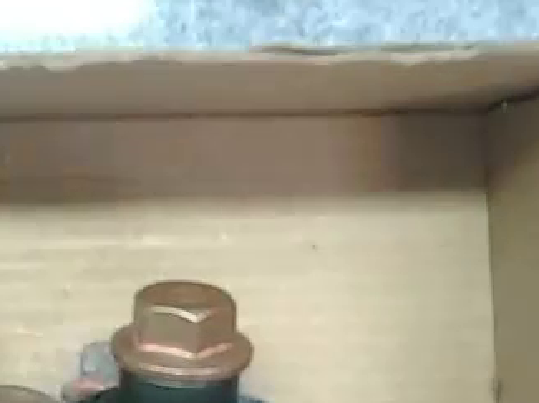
[INFO] the copper hex-head bolt at pixel [183, 337] width estimate: 1.8 centimeters
